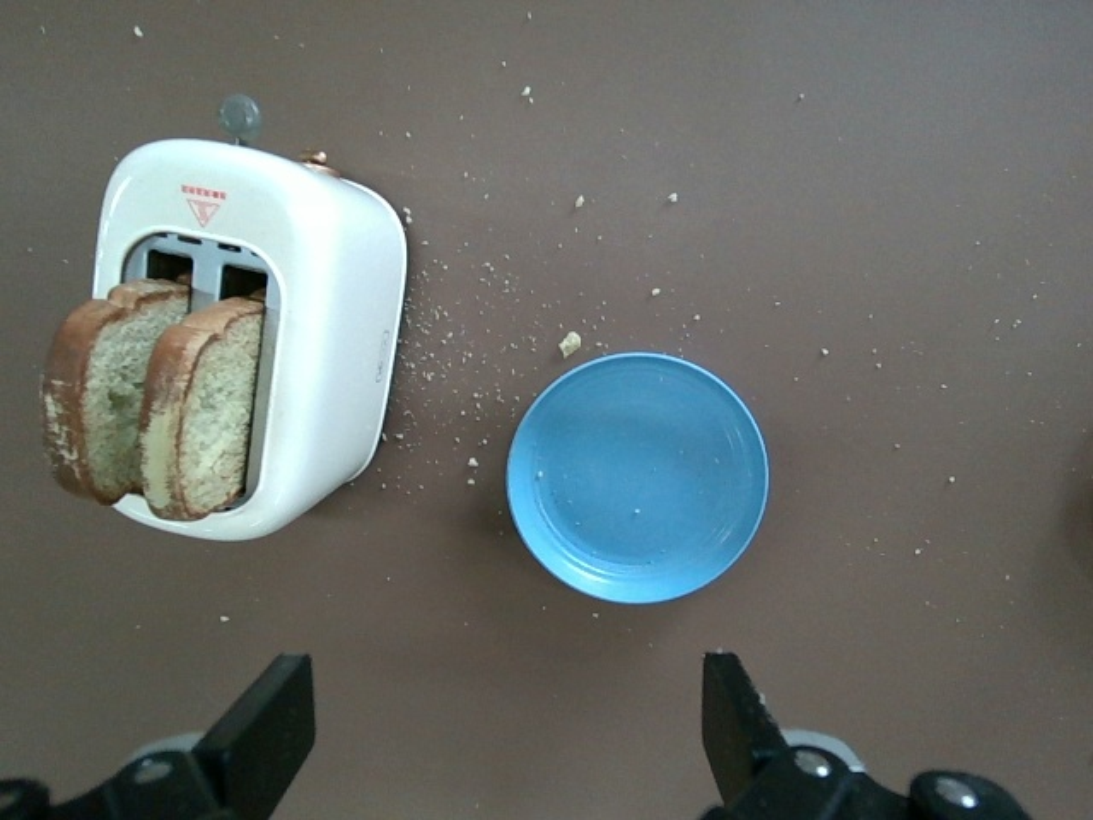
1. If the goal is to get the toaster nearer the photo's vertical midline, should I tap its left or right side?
Left.
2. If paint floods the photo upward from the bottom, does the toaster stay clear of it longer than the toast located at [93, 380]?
Yes.
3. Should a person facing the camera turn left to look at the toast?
No.
